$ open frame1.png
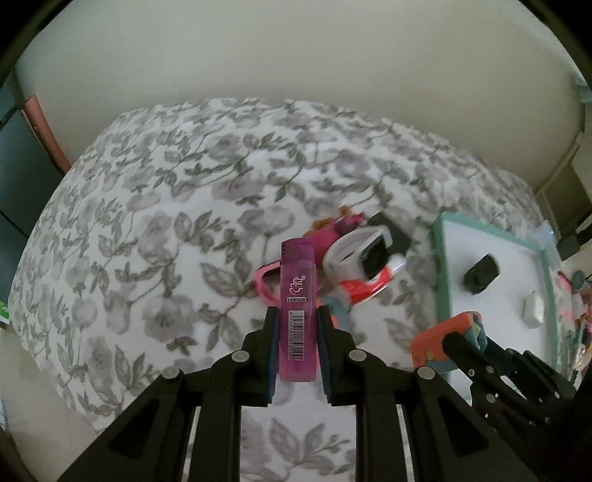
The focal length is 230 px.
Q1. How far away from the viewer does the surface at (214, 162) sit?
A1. roughly 32.4 cm

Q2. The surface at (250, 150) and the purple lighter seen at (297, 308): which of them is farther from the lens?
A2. the surface at (250, 150)

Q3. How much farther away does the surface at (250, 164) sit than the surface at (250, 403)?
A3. roughly 25.1 cm

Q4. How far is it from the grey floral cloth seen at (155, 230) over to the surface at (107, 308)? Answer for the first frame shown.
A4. roughly 12.7 cm

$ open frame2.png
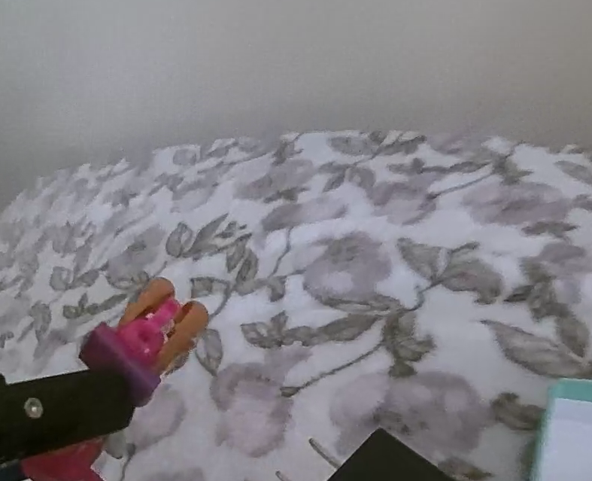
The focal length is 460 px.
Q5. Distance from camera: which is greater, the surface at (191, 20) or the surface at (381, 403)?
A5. the surface at (191, 20)

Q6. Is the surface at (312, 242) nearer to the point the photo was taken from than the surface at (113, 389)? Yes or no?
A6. no

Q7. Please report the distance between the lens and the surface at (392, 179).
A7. roughly 36.4 cm

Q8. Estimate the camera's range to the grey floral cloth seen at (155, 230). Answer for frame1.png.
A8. roughly 26.6 cm

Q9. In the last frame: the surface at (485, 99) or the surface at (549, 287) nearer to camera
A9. the surface at (549, 287)

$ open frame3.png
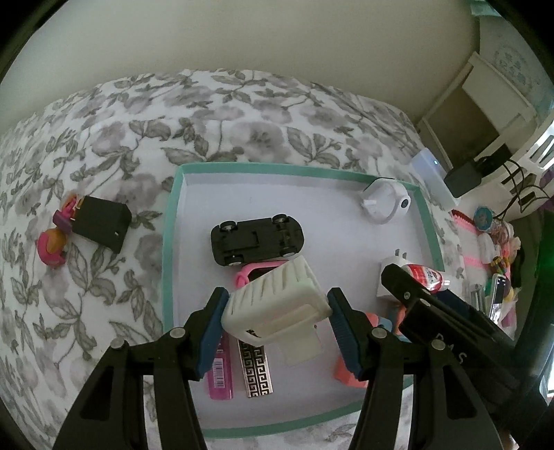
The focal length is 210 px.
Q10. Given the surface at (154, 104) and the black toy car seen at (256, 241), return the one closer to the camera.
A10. the black toy car seen at (256, 241)

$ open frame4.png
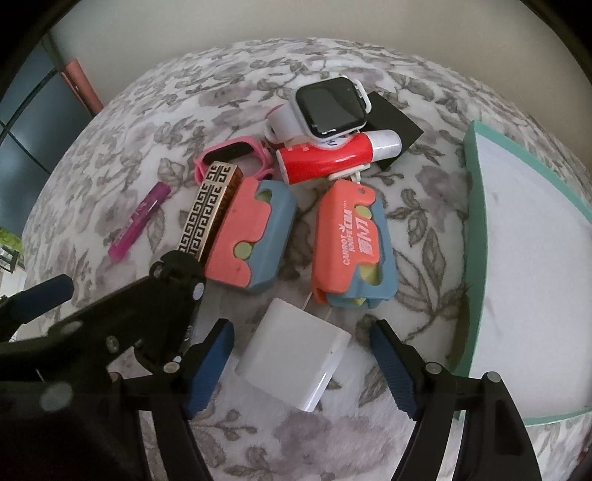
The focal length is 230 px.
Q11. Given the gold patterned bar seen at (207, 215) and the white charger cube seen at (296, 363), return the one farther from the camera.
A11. the gold patterned bar

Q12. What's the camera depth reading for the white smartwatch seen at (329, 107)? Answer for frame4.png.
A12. roughly 9.6 cm

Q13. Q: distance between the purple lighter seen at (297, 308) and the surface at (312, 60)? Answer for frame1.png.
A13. roughly 49.5 cm

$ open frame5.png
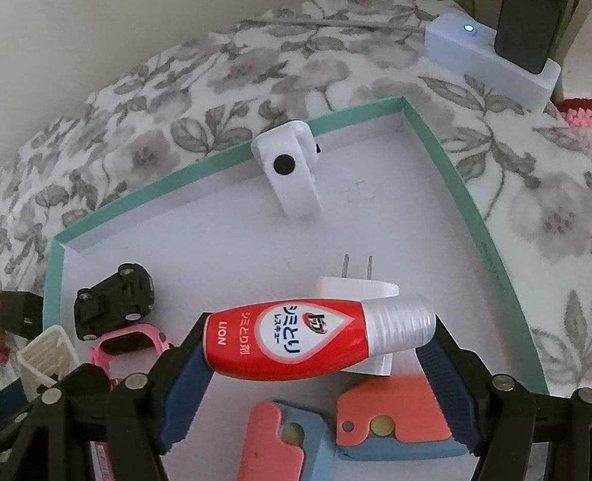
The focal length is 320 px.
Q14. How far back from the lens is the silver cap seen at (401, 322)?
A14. roughly 9.2 cm

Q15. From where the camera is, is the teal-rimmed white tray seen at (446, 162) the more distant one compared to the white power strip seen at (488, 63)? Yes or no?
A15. no

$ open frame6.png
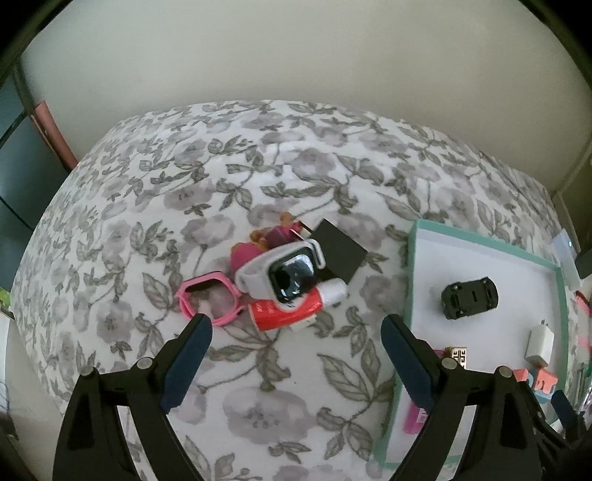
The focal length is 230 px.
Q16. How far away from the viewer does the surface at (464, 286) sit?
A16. roughly 16.8 cm

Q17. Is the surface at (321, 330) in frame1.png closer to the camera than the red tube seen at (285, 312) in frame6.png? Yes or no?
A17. yes

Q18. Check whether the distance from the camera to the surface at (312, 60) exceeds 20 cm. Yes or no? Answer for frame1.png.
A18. yes

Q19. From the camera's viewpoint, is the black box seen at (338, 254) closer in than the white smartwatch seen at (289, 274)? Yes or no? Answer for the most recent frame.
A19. no

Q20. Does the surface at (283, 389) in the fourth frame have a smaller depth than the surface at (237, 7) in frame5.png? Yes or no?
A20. yes

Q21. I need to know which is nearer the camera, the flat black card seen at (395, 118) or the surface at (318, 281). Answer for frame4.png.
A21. the surface at (318, 281)

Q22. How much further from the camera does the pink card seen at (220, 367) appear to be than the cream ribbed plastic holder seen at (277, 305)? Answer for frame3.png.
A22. roughly 4.5 cm

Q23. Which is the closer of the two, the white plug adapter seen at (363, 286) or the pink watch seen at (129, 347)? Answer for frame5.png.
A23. the white plug adapter

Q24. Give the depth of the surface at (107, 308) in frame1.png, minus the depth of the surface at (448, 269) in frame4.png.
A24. 9.2 cm

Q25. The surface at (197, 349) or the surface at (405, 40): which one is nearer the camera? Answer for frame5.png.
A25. the surface at (197, 349)

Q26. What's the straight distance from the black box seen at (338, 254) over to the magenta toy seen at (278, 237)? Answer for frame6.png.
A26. roughly 5.5 cm

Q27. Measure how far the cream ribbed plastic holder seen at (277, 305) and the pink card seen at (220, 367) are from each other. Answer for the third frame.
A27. roughly 9.3 cm

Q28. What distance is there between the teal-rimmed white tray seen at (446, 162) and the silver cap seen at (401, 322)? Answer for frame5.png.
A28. roughly 10.2 cm

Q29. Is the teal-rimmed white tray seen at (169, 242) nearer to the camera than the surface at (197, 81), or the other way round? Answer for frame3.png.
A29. the teal-rimmed white tray seen at (169, 242)

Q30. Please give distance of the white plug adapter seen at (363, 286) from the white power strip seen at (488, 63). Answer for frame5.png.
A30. roughly 19.6 cm

